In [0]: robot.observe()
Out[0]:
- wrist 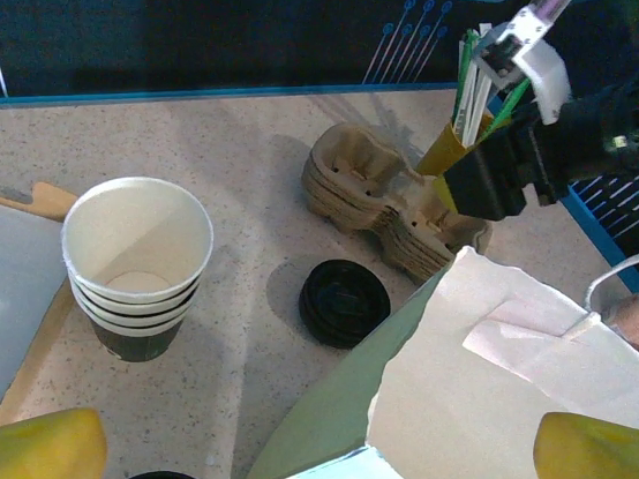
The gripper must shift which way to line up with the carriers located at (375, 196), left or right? right
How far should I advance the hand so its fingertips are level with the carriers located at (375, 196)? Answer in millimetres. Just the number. 414
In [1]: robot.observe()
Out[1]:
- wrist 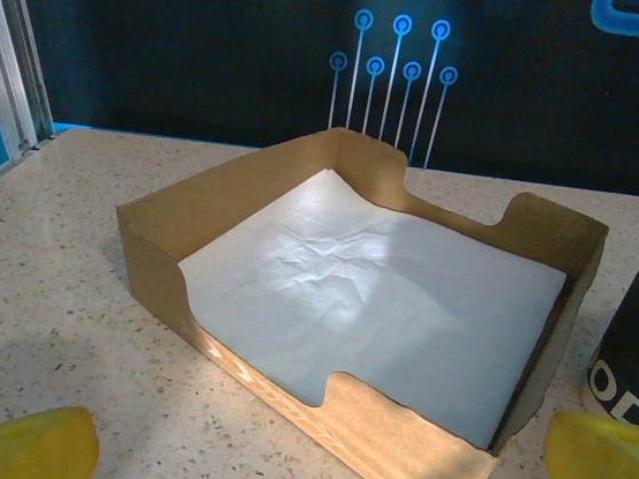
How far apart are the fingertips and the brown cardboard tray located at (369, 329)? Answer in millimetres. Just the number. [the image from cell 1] 154
